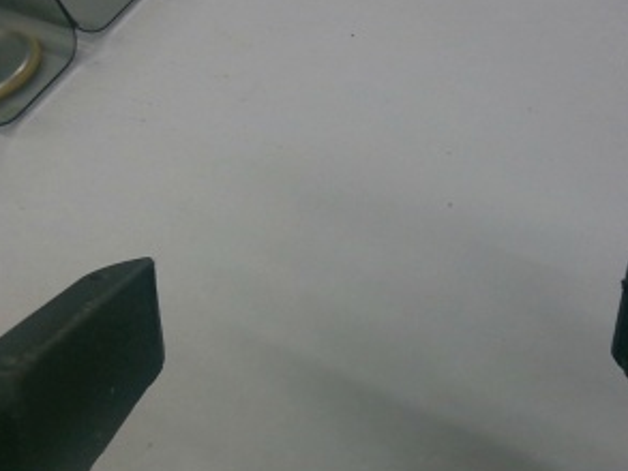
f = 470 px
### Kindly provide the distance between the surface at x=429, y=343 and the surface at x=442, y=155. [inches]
That's roughly 2.8in.

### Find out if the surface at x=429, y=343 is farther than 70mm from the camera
Yes.

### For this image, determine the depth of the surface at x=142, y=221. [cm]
17.3cm.

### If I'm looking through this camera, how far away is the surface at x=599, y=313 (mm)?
That's 136mm.

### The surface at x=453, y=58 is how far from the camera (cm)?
19.4cm from the camera.

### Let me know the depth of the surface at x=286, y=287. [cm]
It's about 15.3cm away.

